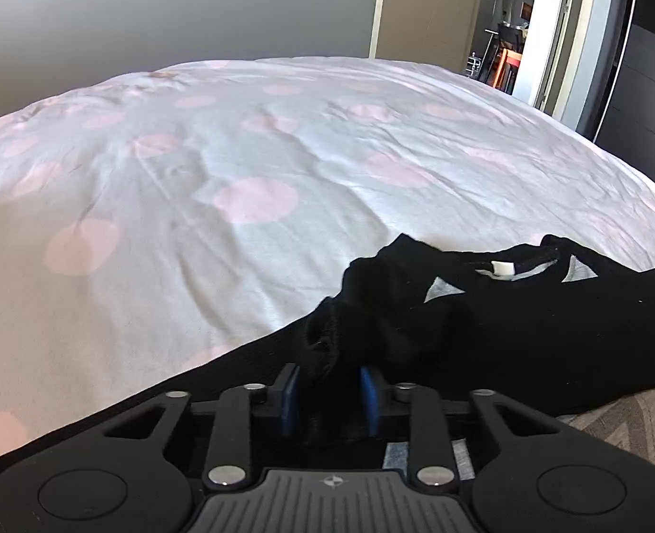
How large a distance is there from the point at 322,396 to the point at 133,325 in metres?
0.12

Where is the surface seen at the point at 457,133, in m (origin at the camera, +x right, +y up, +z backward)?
(0.189, 0.198, -0.474)

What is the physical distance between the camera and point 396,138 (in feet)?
1.39

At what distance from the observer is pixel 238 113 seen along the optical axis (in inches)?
18.08

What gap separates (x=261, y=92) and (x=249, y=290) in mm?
463

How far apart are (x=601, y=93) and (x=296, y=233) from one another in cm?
190.5

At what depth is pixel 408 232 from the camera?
0.28 metres

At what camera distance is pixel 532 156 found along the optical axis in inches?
18.22

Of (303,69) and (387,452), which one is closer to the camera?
(387,452)

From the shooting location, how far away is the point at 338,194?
1.019ft

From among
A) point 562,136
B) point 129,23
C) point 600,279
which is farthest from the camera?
point 129,23

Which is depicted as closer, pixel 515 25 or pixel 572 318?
pixel 572 318

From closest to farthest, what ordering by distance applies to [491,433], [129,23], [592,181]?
[491,433] → [592,181] → [129,23]

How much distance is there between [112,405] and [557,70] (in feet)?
10.84

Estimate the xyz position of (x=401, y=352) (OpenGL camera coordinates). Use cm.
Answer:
(3.6, -4.1, -16.7)

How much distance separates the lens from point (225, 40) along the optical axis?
4.372 feet

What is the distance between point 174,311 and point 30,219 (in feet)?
0.71

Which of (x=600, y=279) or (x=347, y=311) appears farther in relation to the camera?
(x=600, y=279)

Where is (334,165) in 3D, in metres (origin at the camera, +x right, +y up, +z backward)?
(0.007, 0.103, -0.352)

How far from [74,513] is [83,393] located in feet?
0.47

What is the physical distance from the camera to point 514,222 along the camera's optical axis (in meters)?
0.31

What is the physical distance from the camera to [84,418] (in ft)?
0.46

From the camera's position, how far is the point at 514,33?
294.6 centimetres
